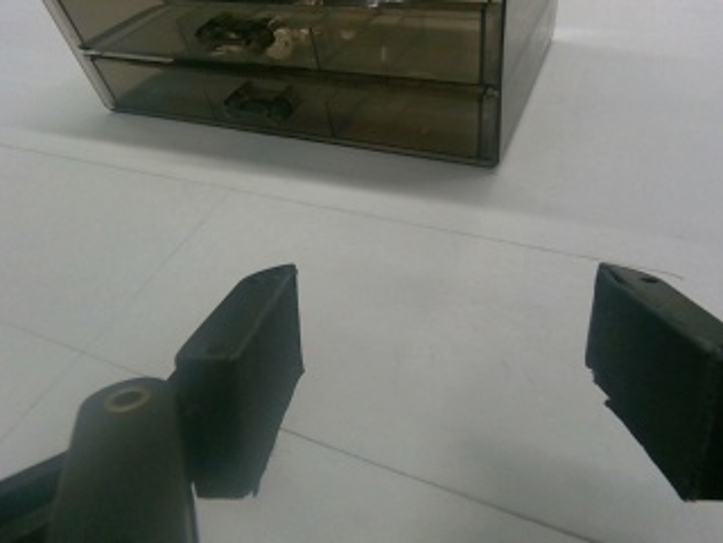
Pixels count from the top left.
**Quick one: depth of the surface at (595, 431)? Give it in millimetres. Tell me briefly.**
131 mm, roughly.

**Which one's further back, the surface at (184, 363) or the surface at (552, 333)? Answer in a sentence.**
That would be the surface at (552, 333).

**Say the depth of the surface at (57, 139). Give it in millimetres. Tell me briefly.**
Maybe 292 mm.

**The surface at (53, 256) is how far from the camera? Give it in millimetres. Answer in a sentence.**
That's 220 mm.

